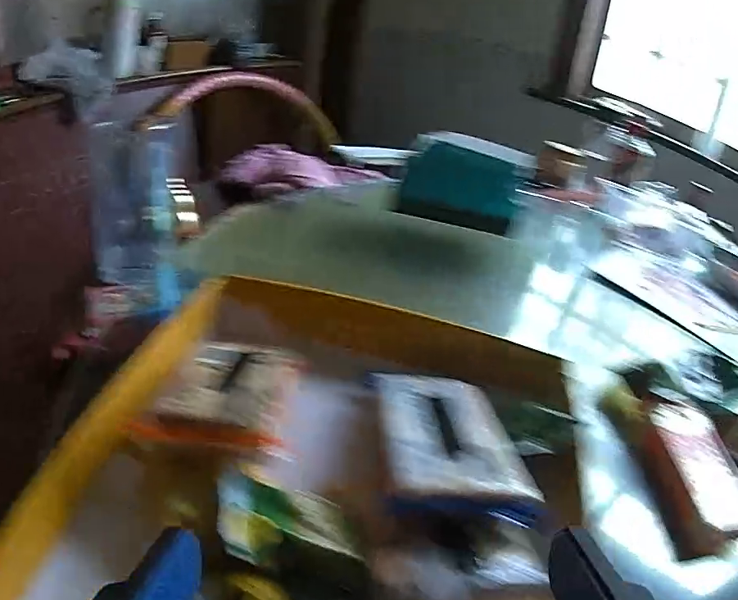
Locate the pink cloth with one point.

(x=280, y=167)

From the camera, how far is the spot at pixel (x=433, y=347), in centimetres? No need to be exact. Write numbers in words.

Thirty-one centimetres.

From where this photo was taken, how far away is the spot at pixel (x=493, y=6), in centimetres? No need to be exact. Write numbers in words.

One hundred fifty-three centimetres.

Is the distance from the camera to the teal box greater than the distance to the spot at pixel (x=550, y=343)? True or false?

True.

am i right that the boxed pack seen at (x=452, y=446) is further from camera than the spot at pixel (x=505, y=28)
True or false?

False.

